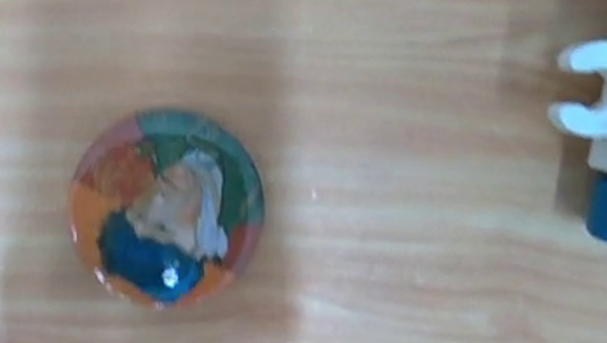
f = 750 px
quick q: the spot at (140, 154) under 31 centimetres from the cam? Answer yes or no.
yes
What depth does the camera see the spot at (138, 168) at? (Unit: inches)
6.3 inches, roughly.
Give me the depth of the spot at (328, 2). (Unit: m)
Approximately 0.169 metres.
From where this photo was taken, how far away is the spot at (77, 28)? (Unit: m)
Around 0.159 metres.
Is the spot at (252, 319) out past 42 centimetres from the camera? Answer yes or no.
no
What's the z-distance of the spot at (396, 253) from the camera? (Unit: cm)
Maybe 18.1 centimetres.
